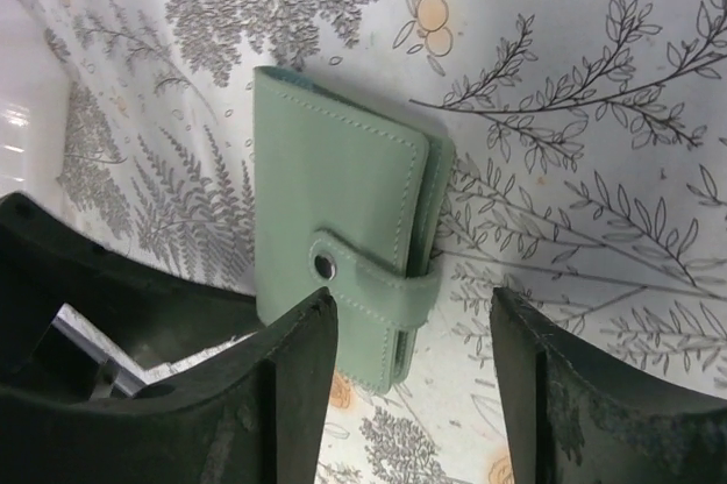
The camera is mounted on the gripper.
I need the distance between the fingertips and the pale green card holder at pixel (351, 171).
0.042 m
